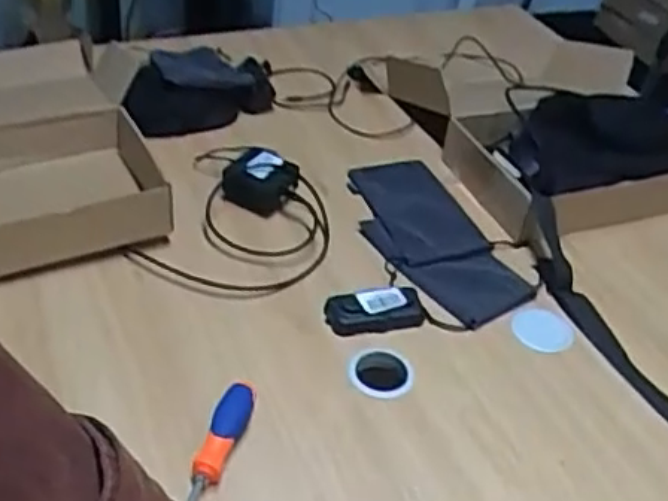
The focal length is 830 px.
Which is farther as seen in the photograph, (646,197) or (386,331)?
(646,197)

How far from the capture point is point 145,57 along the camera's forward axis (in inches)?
53.97

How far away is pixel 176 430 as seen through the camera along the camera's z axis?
0.809 m

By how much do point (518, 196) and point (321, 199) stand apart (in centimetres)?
26.2

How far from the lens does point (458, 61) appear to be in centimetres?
144.3

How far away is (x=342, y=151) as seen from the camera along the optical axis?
1237 mm

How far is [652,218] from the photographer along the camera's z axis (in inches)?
45.76

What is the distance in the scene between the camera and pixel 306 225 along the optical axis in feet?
3.520

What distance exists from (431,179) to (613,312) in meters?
0.309

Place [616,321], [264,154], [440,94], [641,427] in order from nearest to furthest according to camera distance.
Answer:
[641,427], [616,321], [264,154], [440,94]

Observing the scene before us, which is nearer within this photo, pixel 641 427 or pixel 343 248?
pixel 641 427

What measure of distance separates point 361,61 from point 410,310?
60.0cm

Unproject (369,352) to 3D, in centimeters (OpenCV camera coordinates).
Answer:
(3.8, 11.1, 90.3)

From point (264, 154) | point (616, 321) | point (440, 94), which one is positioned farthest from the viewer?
point (440, 94)

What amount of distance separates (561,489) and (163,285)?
0.481 metres

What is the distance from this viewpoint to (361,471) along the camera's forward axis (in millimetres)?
790

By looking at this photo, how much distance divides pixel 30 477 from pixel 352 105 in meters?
1.070

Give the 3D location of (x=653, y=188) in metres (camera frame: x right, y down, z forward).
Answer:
(0.425, -0.082, 1.120)

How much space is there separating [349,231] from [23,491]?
723 millimetres

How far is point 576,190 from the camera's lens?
42.76 inches

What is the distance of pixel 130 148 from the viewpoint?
1.092m

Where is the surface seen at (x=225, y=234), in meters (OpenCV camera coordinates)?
(-0.136, -0.020, 1.038)

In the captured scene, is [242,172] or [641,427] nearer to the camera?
[641,427]
